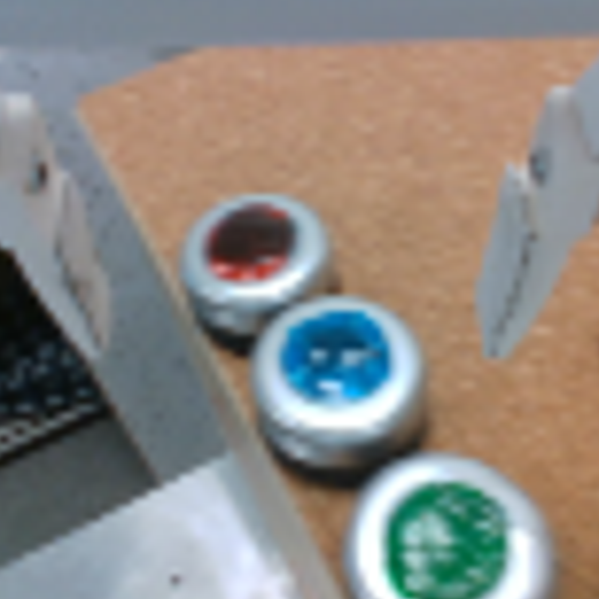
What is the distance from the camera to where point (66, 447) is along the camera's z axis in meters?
1.90

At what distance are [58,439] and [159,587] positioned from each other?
1.23 meters

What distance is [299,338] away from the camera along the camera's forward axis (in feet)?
1.03

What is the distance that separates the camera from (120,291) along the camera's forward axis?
137.4 cm

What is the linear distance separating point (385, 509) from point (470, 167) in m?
0.21

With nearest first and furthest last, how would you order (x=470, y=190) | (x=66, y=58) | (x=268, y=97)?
1. (x=470, y=190)
2. (x=268, y=97)
3. (x=66, y=58)

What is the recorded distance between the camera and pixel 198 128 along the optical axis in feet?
1.57

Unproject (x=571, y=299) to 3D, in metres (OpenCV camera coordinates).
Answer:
(0.120, 0.000, 0.360)

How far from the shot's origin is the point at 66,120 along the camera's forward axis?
1.15 metres

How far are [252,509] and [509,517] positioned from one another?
55.8 centimetres

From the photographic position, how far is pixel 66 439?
1911mm

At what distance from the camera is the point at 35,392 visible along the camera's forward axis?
191.8cm

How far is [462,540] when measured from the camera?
258 millimetres

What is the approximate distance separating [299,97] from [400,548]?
0.30 metres

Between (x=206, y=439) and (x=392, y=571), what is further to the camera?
(x=206, y=439)

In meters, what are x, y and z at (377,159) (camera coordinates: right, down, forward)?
(0.042, -0.075, 0.437)

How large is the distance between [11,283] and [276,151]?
157.4 cm

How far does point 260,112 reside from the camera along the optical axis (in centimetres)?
47.8

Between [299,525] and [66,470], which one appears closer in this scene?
[299,525]

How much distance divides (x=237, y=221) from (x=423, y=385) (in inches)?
4.56

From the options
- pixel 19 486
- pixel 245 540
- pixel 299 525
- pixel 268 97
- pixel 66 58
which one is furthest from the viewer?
pixel 19 486

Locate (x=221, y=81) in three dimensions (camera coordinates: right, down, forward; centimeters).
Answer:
(-4.7, -13.3, 50.3)

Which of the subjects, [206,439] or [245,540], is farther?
[206,439]
